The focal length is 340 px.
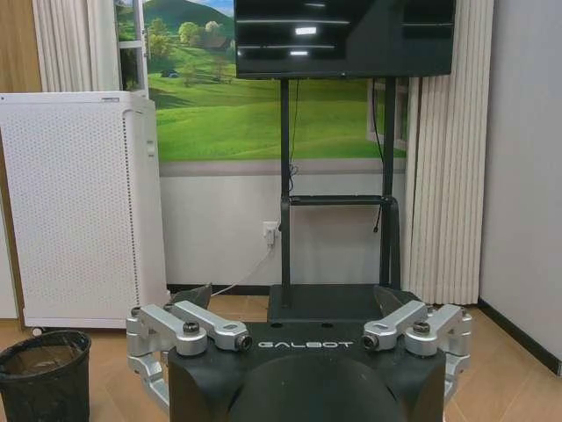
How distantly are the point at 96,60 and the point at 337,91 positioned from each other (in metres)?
1.23

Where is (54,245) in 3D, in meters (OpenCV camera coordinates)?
(-0.961, 0.137, 1.478)

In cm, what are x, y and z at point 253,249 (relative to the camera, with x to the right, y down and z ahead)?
(-13.2, 20.2, 197.6)

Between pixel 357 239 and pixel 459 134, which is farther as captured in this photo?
pixel 357 239

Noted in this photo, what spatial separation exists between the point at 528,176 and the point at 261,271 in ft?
4.47

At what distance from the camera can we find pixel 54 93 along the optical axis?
53.70 inches

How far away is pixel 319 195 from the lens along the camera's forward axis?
1796 mm

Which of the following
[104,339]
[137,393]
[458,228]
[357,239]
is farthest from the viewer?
[357,239]

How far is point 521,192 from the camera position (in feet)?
4.77

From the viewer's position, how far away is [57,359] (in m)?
1.07

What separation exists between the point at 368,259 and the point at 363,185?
42.3 cm

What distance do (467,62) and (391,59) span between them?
15.04 inches

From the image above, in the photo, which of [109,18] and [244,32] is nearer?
[244,32]

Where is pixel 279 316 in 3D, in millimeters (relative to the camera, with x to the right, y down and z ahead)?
(15, 464, 1552)

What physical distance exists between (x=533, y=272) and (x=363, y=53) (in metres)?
1.17

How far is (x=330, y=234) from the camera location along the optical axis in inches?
75.85

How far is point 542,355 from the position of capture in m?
1.33

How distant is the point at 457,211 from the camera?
170.4cm

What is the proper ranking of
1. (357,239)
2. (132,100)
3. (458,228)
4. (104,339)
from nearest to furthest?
(132,100), (104,339), (458,228), (357,239)

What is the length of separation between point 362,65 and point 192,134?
0.94 metres

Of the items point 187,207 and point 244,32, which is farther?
point 187,207

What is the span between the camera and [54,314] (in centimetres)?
153.2

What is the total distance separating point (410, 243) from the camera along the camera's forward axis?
1755mm
